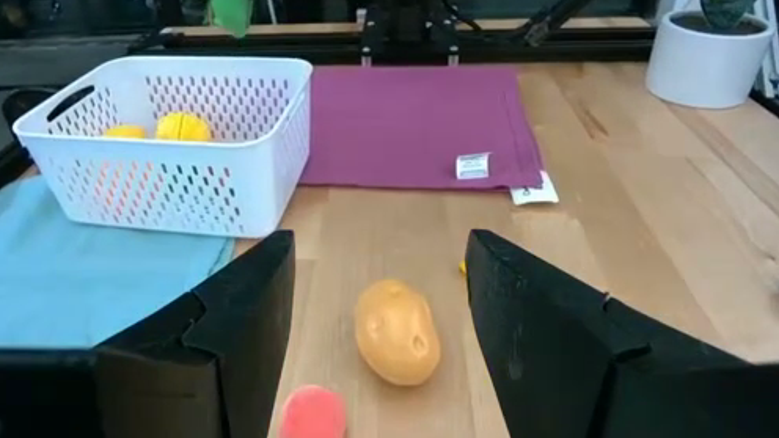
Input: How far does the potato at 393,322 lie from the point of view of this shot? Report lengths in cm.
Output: 25.5 centimeters
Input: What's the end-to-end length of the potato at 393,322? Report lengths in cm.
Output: 5.5 centimeters
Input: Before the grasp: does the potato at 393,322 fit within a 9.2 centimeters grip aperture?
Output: yes
